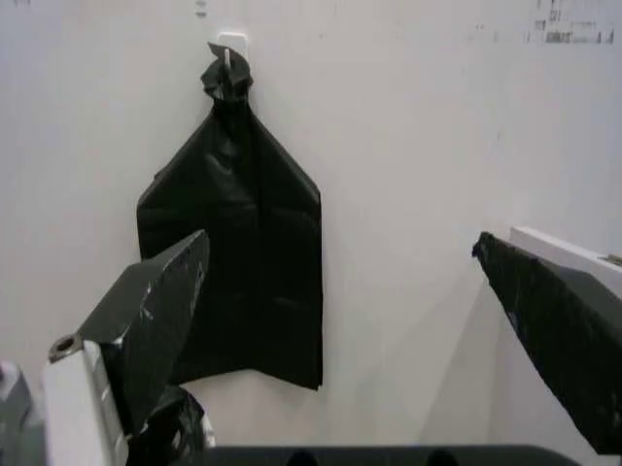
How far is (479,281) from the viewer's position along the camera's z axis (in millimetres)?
622

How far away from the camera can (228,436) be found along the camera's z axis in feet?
2.232
